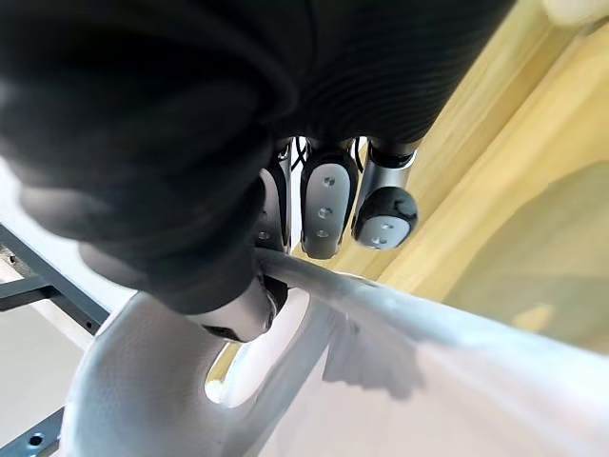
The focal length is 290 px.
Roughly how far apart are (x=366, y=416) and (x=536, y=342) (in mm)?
70

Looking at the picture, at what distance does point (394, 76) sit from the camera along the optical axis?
0.05 m

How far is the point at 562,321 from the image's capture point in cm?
14.0

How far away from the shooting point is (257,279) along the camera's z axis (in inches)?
3.43

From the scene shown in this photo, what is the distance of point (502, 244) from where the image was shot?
17.6 cm

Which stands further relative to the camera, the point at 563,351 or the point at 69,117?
the point at 563,351

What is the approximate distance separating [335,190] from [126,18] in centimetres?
7.3

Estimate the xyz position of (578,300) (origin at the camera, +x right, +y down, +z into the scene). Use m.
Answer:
(0.136, 0.029, 0.138)

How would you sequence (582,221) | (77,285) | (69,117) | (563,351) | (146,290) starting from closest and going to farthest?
1. (69,117)
2. (146,290)
3. (563,351)
4. (582,221)
5. (77,285)

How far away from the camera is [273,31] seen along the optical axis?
0.04m

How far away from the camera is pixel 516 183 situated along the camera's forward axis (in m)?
0.18

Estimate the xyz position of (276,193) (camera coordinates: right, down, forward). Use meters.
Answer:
(-0.007, -0.016, 0.099)

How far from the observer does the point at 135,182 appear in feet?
0.15

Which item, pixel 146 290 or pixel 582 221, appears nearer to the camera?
pixel 146 290

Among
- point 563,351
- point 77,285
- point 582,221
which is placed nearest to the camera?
point 563,351

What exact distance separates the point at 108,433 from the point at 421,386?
0.11m

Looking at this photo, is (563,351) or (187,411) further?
(187,411)

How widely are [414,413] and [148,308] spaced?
111mm

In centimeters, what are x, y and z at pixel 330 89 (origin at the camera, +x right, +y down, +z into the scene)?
(0.7, -3.0, 5.7)

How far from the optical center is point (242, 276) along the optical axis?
0.07 metres

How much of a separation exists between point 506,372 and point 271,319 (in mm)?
74

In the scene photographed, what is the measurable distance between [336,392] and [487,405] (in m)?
0.06

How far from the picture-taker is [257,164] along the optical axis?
60 millimetres
